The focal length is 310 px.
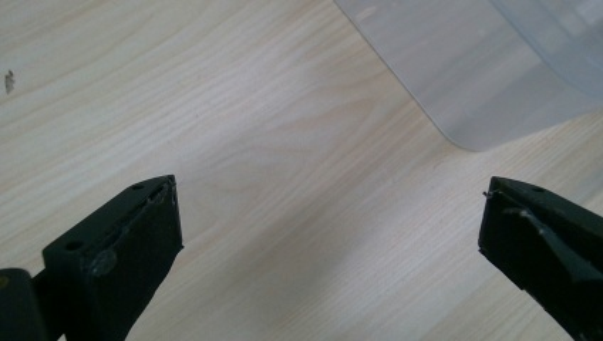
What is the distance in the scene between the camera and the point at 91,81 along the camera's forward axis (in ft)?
0.652

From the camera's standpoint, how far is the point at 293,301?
179 mm

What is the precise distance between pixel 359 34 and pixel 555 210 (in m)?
0.183

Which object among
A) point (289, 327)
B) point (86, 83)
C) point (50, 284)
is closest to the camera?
point (50, 284)

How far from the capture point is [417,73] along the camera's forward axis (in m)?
0.212

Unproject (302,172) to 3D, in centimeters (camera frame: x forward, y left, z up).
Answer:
(19.4, 0.0, -0.1)

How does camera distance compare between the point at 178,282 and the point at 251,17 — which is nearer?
the point at 178,282

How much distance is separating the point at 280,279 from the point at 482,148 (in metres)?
0.155

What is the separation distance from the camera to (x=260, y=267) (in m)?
0.181

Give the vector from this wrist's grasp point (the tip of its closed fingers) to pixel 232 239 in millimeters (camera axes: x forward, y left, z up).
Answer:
(70, 51, -33)

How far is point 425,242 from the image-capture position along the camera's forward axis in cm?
18.9

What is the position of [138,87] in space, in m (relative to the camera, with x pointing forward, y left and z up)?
(0.200, 0.106, 0.054)

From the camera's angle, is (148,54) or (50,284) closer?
(50,284)

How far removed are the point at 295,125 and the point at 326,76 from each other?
42mm

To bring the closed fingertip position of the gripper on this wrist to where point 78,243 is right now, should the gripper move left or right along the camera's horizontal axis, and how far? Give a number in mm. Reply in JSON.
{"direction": "left", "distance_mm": 53}

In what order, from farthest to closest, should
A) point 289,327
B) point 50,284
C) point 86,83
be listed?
1. point 86,83
2. point 289,327
3. point 50,284

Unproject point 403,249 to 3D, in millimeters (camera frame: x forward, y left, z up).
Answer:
(188, -62, -48)

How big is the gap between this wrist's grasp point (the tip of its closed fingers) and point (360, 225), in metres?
0.084

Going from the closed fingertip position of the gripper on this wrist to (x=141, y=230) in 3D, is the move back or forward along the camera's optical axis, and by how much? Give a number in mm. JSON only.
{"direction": "back", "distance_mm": 41}

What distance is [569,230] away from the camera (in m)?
0.065

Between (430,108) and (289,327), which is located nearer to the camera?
(289,327)

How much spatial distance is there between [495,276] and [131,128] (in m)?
0.244

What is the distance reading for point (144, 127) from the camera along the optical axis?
0.638ft

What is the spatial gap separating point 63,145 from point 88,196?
3.7 centimetres

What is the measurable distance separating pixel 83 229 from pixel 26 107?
0.189 meters

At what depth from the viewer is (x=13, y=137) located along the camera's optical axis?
0.189 meters

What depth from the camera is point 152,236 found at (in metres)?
0.077
